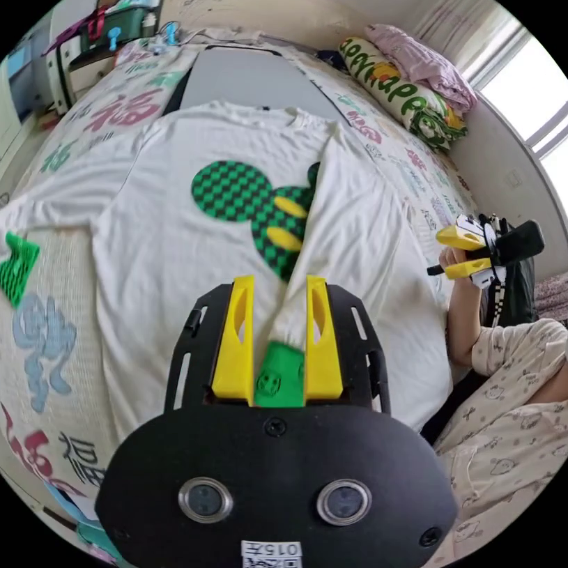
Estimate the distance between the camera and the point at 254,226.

12.6 inches

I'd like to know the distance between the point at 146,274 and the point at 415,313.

21.0 inches

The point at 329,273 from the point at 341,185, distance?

9.1 inches

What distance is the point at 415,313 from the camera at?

15.3 inches

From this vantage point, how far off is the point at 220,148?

13.6 inches

